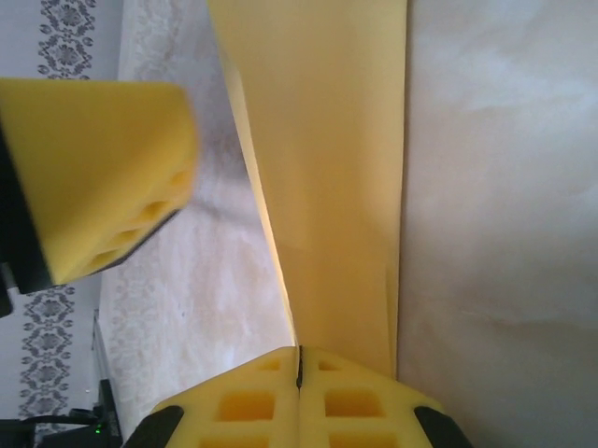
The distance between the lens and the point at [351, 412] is seven centimetres.
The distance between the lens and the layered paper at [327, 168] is ten centimetres.
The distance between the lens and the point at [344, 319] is nine centimetres.
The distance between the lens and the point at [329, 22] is ten centimetres.
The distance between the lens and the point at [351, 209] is nine centimetres.
